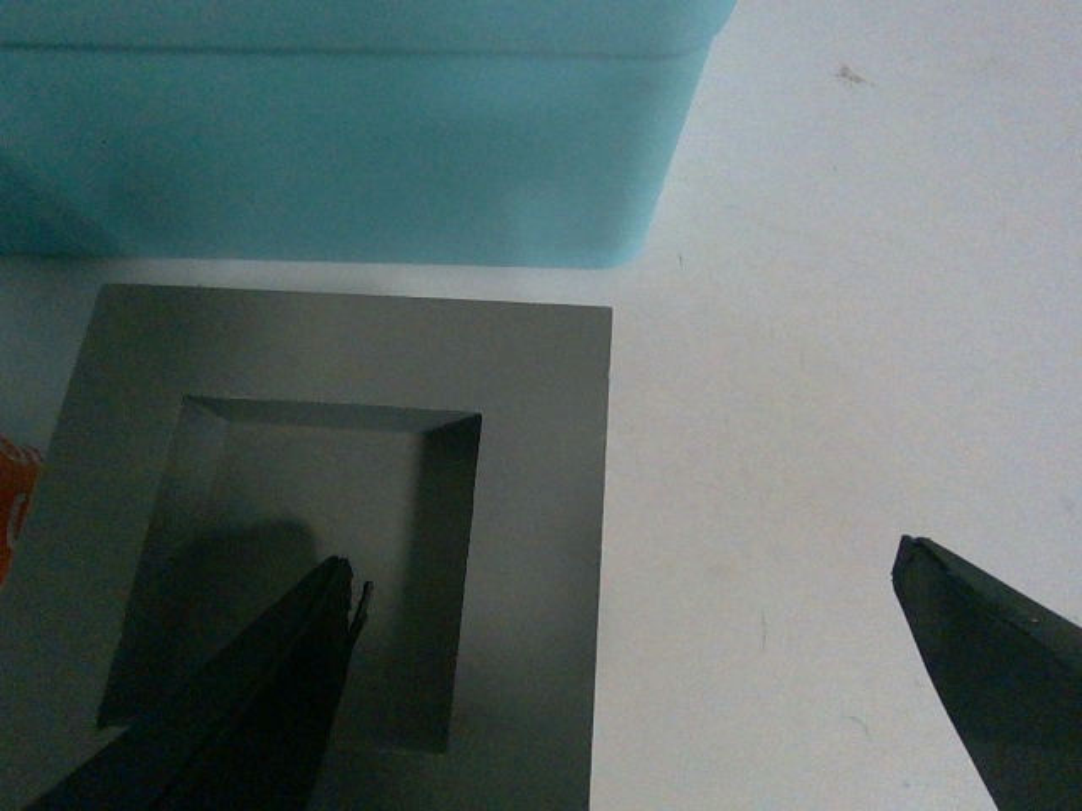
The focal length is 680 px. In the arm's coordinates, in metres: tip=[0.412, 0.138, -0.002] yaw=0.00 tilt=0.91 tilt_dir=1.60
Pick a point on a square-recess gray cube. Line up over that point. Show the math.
Square-recess gray cube: at (526, 509)
Spot straight below the gripper: (594, 568)
Offset right in the image ≈ -0.011 m
Offset up in the image ≈ 0.009 m
Image right, in the arm's axes = (cos(yaw), sin(yaw)) = (cos(0.00), sin(0.00)) = (1.000, 0.000)
Image up, in the arm's axes = (-sin(yaw), cos(yaw)) = (0.000, 1.000)
Move = offset right · image right + offset up · image up = -0.011 · (1.000, 0.000) + 0.009 · (0.000, 1.000) = (-0.011, 0.009) m
Target = tip + move = (0.412, 0.138) + (-0.011, 0.009) = (0.401, 0.147) m
Length of the move = √((-0.011)² + 0.009²) = 0.014 m
Lined up before moving (within 0.02 m)? 0.014 < 0.02, so yes
